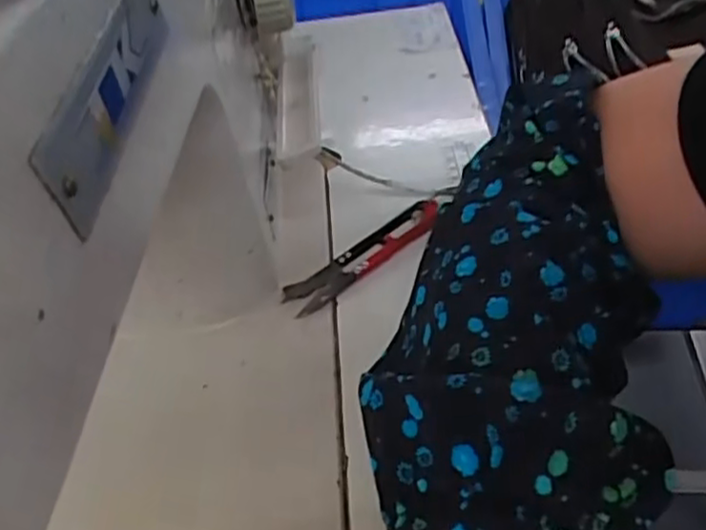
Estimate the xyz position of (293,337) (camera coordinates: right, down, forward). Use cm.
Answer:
(-3.1, 3.8, 37.2)

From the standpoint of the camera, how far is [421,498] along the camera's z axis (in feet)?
0.813

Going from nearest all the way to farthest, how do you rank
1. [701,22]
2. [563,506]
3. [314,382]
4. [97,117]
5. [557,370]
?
[97,117] < [563,506] < [557,370] < [314,382] < [701,22]

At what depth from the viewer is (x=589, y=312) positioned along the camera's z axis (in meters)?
0.287

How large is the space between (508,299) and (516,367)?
0.092ft

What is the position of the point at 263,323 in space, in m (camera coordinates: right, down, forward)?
(-0.047, 0.031, 0.379)

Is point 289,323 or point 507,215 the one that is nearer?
point 507,215

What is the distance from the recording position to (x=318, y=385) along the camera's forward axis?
34.9cm

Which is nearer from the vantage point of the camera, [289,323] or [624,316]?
[624,316]

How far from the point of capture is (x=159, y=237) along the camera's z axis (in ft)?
1.112

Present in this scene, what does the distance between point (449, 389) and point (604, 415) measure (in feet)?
0.181

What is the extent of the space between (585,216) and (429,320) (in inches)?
3.15

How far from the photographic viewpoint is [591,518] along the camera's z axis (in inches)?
9.52

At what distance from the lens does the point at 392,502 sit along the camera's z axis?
252 millimetres

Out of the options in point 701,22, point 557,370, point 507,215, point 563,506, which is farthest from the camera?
point 701,22

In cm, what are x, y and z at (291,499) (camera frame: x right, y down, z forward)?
(-2.6, 10.1, 31.2)

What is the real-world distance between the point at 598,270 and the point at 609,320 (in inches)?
0.94

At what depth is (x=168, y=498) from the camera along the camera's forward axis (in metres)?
0.316

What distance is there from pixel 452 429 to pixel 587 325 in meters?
0.078

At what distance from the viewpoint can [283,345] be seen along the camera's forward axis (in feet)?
1.213

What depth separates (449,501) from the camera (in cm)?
24.0

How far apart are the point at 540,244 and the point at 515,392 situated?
76 millimetres

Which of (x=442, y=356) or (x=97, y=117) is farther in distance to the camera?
(x=442, y=356)
